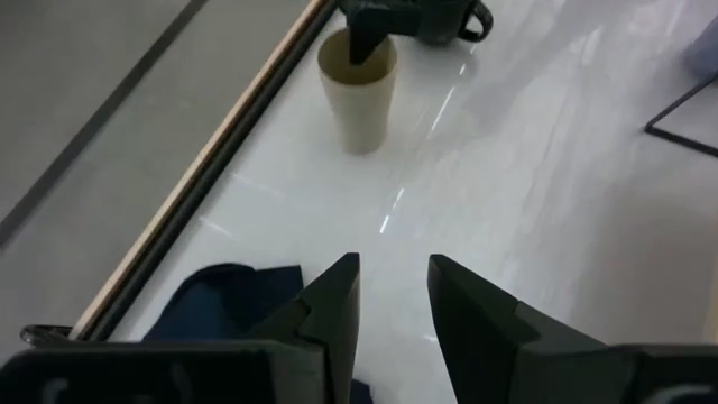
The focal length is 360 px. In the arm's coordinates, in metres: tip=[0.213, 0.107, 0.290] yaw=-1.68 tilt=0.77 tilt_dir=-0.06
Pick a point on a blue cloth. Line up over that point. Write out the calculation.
Blue cloth: at (224, 294)
Going straight down, the gripper lands at: (387, 340)
Offset right in the picture ≈ -0.164 m
Offset up in the picture ≈ 0.042 m
Picture right, in the arm's axes = (cos(yaw), sin(yaw)) = (cos(-1.68), sin(-1.68)) = (-0.109, -0.994)
Picture up, in the arm's axes = (-sin(yaw), cos(yaw)) = (0.994, -0.109)
Move = offset right × picture right + offset up × picture up = -0.164 × (-0.109, -0.994) + 0.042 × (0.994, -0.109) = (0.060, 0.158) m
Target = tip + move = (0.213, 0.107) + (0.060, 0.158) = (0.273, 0.265) m
Distance to move = √(0.060² + 0.158²) = 0.169 m
Lined up to begin with (within 0.02 m)? 0.169 ≥ 0.02, so no
